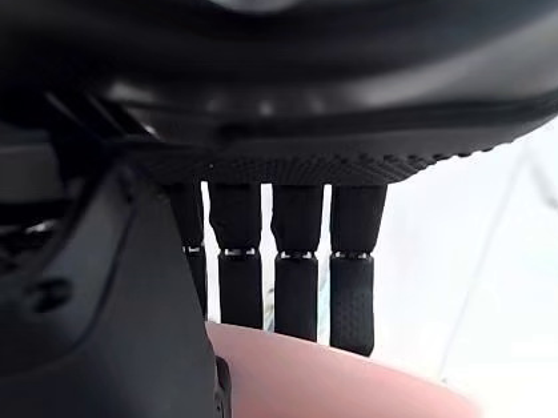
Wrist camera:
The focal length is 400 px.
In this image, the depth of the surface at (241, 413) is roughly 11.0 centimetres.
In camera coordinates, the surface at (529, 257) has a depth of 37.9 centimetres.
The range from the camera to the surface at (308, 394) is 11.1 centimetres.
Seen from the camera, the surface at (221, 400) lies at a depth of 9.1 centimetres.
The vector from the surface at (486, 233) to the surface at (241, 413) has a length of 37.5 centimetres.
Of the two, the surface at (251, 149) and the surface at (356, 264), the farther is the surface at (356, 264).
The z-distance from the camera to the surface at (486, 233) is 40.8 centimetres.
